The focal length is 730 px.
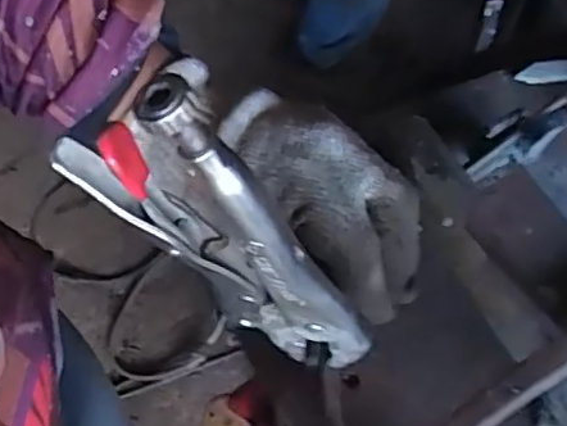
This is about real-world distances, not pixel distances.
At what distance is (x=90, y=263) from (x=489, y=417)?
121.2 centimetres

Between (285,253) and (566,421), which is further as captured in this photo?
(566,421)

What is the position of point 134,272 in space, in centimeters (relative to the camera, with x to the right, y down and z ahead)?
(-26.7, 10.7, 130.3)

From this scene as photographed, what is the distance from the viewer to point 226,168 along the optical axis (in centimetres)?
20.0

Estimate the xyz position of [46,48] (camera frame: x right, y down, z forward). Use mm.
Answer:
(-99, -69, 305)

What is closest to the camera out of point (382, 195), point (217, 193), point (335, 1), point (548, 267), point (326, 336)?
point (217, 193)

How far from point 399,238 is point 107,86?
0.148 meters

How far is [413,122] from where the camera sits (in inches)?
14.45

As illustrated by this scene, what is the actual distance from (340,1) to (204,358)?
0.710 m

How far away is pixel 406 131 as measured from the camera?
0.369 metres

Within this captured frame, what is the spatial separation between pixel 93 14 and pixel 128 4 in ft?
0.057

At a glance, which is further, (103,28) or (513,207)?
(103,28)

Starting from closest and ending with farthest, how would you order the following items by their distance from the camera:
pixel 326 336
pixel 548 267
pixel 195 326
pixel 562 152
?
1. pixel 548 267
2. pixel 326 336
3. pixel 562 152
4. pixel 195 326

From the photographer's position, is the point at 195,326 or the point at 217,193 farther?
the point at 195,326

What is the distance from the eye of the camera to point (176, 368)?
1212mm

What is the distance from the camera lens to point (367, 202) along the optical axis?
33.2 centimetres

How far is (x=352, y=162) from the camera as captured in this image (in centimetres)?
32.8

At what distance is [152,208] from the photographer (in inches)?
8.82

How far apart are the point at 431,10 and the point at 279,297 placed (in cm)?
158.3

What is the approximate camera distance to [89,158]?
0.702 feet

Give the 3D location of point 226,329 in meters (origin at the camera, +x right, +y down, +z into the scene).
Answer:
(-0.095, 0.192, 1.207)

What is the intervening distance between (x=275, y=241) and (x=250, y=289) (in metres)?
0.037

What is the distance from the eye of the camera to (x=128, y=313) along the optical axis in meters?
1.297
